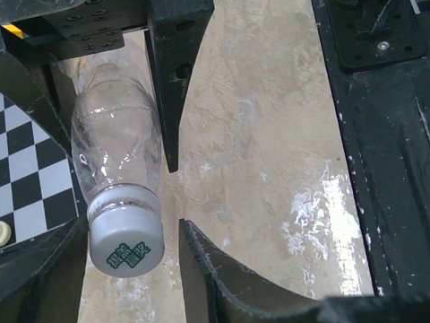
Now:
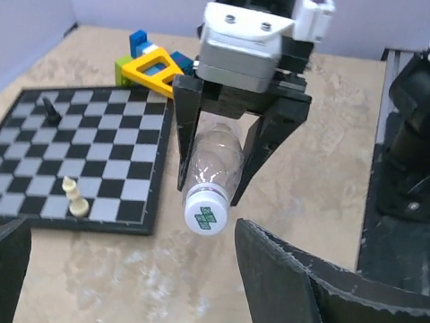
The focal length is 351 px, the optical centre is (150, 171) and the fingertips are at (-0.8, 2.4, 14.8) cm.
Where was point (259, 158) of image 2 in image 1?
[173, 99]
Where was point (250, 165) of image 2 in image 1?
[166, 114]
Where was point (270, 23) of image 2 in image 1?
out of view
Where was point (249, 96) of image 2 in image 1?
[99, 11]
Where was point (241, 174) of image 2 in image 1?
[160, 132]
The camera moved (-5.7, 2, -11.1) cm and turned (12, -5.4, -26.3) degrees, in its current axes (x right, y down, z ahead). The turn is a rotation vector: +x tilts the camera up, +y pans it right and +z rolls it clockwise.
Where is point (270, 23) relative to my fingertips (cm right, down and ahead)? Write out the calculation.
Match in image 1: out of view, so can't triangulate
Depth ≈ 18.7 cm
Right of the camera = (x - centre x) · depth / focal length = (270 - 150) · 18.7 / 351 = 6.4 cm
Down from the camera = (y - centre y) · depth / focal length = (23 - 171) · 18.7 / 351 = -7.9 cm
Offset = (right, down, depth) - fingertips = (6.4, -7.9, 18.7) - (-0.8, 2.4, 14.8) = (7.2, -10.3, 3.9) cm
Would closing now pinch that exact spot? no
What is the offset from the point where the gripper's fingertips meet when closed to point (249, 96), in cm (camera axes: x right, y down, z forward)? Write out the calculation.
Match in image 1: (99, 11)
Lens distortion: small
With the camera's turn undone = (99, 11) rotated by (-12, 5.4, 26.3) degrees = (189, 93)
Parallax in x = 189 - 249 = -60 px
Pixels from centre = 189 - 150 = 39 px
Depth = (focal length · move right - pixels from centre · move ahead) / parallax = (351 · (-5.7) - 39 · (-11.1)) / (-60) = (-2000.7 - (-432.9)) / (-60) = -1567.8 / (-60) = 26.1 cm
Right of the camera = (x - centre x) · depth / focal length = (249 - 150) · 26.1 / 351 = 7.4 cm
Down from the camera = (y - centre y) · depth / focal length = (96 - 171) · 26.1 / 351 = -5.6 cm
Offset = (right, down, depth) - fingertips = (7.4, -5.6, 26.1) - (-0.8, 2.4, 14.8) = (8.2, -8.0, 11.3) cm
Would closing now pinch that exact spot? no
